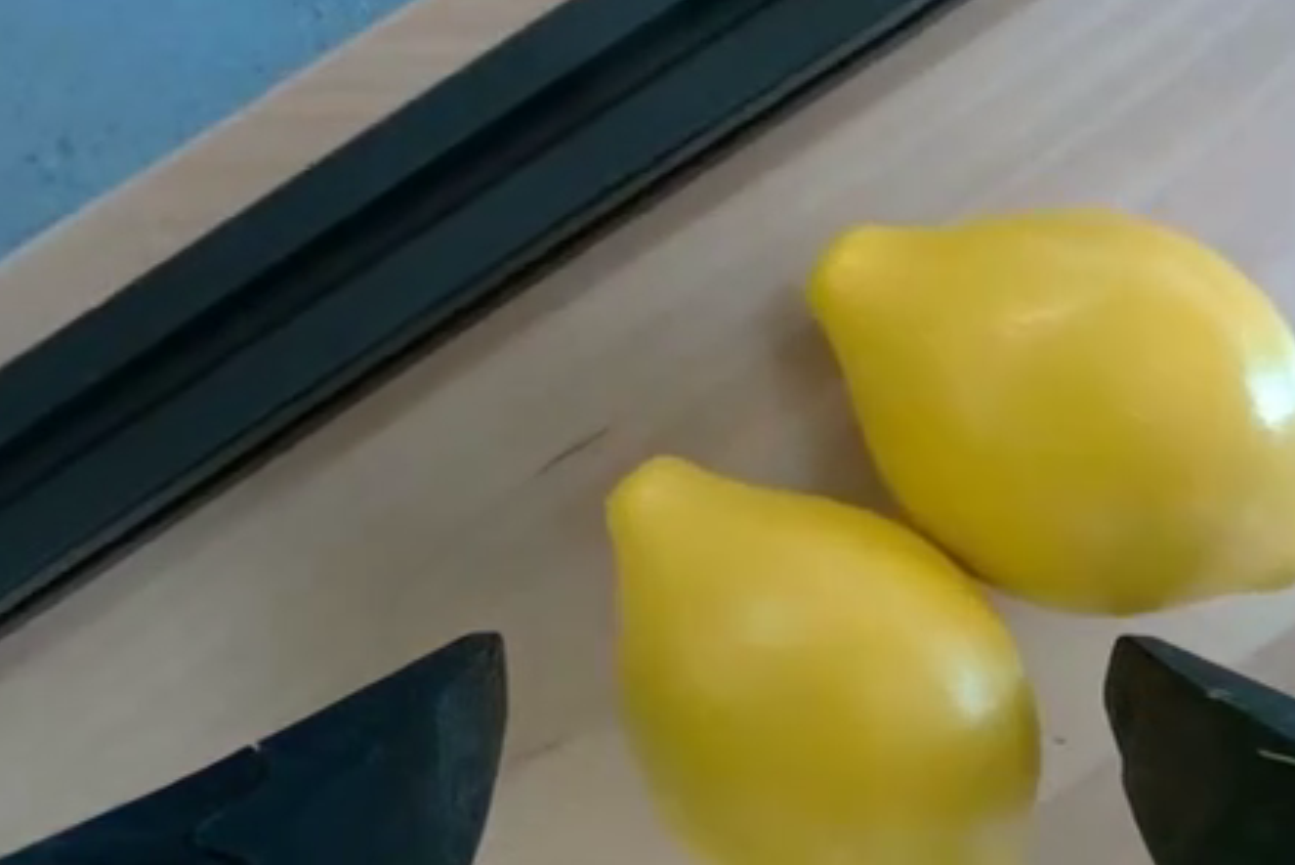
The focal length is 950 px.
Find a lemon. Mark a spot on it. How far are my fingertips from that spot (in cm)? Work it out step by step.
Where the fingertips would meet: at (784, 683), depth: about 11.0 cm
Lemon: at (827, 699), depth: about 9.5 cm
Forward = object depth - fingertip depth = 9.5 - 11.0 = -1.5 cm
Right of the fingertips: about 0.3 cm
Down from the fingertips: about -0.1 cm
Distance = sqrt(forward^2 + right^2 + down^2) = sqrt((-1.5)^2 + 0.3^2 + (-0.1)^2) = 1.5 cm
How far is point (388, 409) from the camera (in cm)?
12.2
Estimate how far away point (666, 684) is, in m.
0.101
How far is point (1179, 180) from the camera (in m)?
0.134
